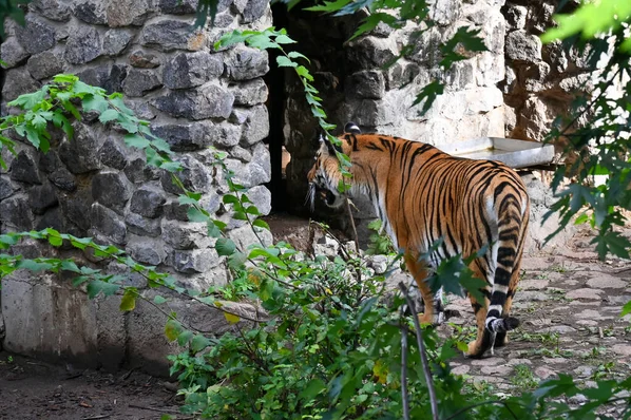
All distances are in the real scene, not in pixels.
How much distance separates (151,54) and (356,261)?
1.94m

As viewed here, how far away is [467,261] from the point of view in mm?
3859

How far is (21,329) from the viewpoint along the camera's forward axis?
1108 cm

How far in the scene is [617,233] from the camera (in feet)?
12.9

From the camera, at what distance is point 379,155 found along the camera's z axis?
11.2 metres

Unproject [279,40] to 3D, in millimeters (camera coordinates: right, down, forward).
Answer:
(-149, -695, 7324)

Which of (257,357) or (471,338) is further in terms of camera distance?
(471,338)

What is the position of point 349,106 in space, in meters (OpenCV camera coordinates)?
(0.25, -0.76, 13.12)

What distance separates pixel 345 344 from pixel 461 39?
11.6ft

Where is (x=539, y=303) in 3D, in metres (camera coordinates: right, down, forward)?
(1.54, 0.64, 12.30)

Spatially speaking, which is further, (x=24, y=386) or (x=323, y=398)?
(x=24, y=386)

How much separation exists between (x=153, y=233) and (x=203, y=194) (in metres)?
0.39

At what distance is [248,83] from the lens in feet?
32.7

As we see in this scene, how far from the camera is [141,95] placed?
963 cm

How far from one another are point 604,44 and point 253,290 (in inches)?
224

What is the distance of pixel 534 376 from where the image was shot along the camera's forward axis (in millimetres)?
9203

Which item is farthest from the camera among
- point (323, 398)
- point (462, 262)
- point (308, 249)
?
point (308, 249)

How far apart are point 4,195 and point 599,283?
4663 millimetres

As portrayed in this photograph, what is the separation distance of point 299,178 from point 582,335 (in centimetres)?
432

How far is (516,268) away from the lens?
982 centimetres

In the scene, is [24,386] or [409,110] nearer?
[24,386]

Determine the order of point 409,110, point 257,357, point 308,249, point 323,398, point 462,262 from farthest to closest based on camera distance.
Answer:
point 409,110, point 308,249, point 257,357, point 323,398, point 462,262

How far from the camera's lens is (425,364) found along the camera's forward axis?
3.56m
